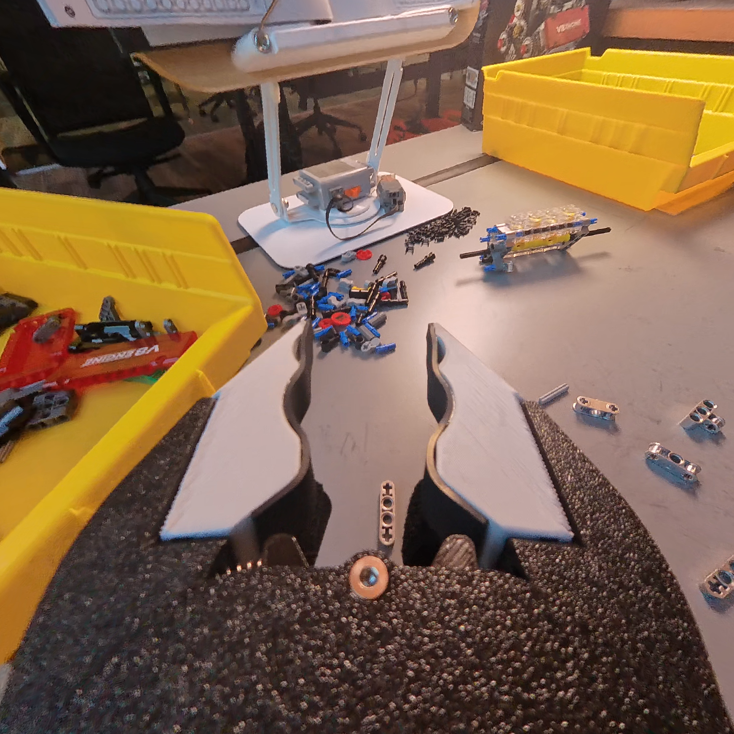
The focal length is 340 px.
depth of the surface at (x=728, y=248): 31.1 cm
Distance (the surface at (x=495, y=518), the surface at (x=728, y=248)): 42.7 cm
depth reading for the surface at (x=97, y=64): 154.9 cm
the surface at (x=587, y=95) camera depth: 35.3 cm
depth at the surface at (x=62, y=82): 151.4 cm
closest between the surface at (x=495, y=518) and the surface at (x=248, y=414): The surface at (x=495, y=518)
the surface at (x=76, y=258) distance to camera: 25.2 cm
